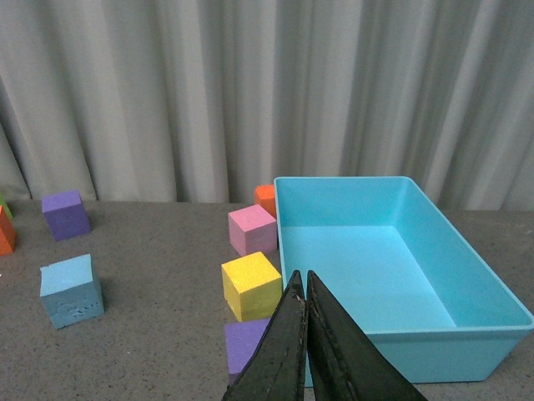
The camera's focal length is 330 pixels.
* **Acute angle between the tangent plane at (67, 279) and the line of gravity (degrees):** 88°
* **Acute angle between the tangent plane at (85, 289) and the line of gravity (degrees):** 5°
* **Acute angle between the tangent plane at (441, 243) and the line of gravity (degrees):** 3°
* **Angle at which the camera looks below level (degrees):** 29°
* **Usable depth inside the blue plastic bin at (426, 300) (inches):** 3.9 inches
